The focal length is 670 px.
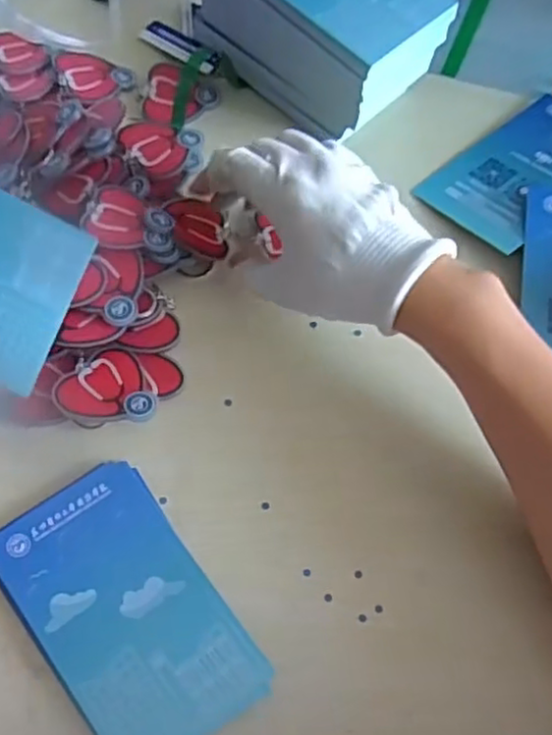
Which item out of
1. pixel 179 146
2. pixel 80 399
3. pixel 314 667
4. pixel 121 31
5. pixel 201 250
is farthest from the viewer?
pixel 121 31

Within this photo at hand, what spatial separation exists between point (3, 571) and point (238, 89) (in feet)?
1.196

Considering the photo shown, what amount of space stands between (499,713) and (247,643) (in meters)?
0.126

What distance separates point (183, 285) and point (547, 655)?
28.0 centimetres

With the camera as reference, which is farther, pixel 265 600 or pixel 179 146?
pixel 179 146

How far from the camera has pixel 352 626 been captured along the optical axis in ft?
1.081

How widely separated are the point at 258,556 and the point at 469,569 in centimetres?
10.5

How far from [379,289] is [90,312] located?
15.7cm

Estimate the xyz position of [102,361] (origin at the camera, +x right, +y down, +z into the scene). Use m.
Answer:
(-0.098, -0.003, 0.375)

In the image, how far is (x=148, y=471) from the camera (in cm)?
35.2

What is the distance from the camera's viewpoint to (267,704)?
30.2 cm

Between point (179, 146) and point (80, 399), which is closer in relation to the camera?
point (80, 399)

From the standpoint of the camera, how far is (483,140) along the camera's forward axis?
1.657ft

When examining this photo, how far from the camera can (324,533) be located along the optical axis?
0.351m

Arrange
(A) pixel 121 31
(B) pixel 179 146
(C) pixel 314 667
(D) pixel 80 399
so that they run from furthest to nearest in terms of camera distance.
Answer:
1. (A) pixel 121 31
2. (B) pixel 179 146
3. (D) pixel 80 399
4. (C) pixel 314 667

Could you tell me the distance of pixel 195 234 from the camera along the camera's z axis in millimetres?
417

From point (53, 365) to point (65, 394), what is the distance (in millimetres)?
24

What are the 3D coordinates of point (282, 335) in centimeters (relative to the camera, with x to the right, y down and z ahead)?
(0.3, -1.8, 40.6)

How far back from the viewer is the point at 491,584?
33.3 cm

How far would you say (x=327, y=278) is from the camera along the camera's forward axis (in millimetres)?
360

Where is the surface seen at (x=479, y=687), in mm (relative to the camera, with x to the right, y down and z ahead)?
(99, 156, 320)

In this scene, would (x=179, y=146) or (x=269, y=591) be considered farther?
(x=179, y=146)

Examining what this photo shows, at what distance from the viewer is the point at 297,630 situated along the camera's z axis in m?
0.323
